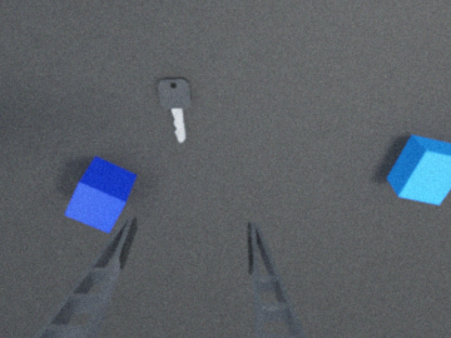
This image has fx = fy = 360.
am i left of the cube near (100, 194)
No.

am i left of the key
No.

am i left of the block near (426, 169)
Yes.

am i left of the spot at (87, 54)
No.

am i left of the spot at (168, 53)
No.

